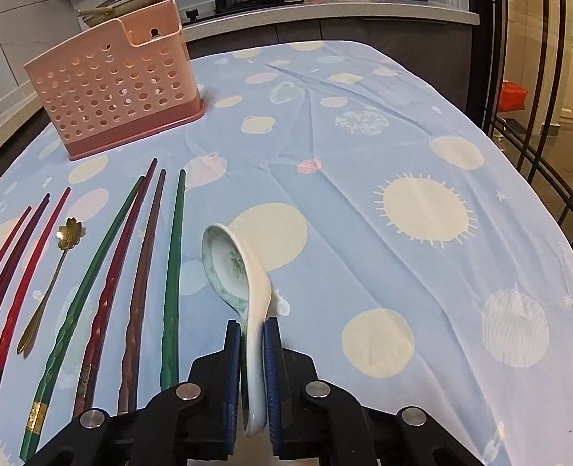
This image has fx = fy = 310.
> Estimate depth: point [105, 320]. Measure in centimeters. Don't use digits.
Fifteen centimetres.
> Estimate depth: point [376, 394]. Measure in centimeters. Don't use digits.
Twelve centimetres.
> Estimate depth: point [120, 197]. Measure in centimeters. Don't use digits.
Twenty-four centimetres.
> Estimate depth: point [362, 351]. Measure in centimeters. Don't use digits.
Thirteen centimetres.
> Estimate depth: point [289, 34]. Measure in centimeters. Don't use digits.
Seventy-three centimetres.
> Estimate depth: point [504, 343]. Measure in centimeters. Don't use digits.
Twelve centimetres.
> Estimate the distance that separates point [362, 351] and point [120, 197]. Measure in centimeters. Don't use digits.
Twenty-two centimetres.
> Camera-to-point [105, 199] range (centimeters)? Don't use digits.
Twenty-four centimetres.
